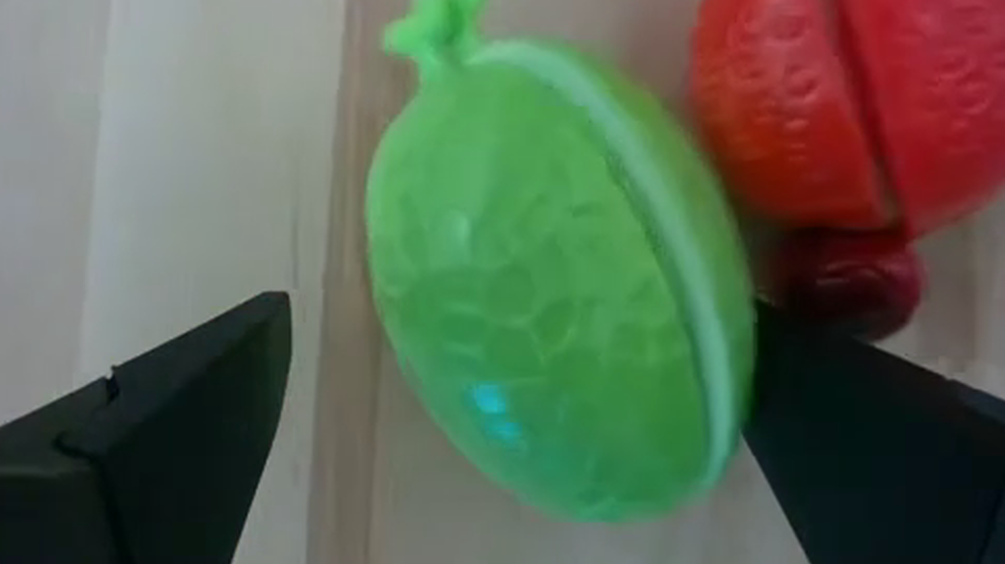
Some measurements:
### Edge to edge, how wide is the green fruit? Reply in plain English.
Approximately 5.2 centimeters.

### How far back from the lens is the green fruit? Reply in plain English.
I'd say 8.6 centimeters.

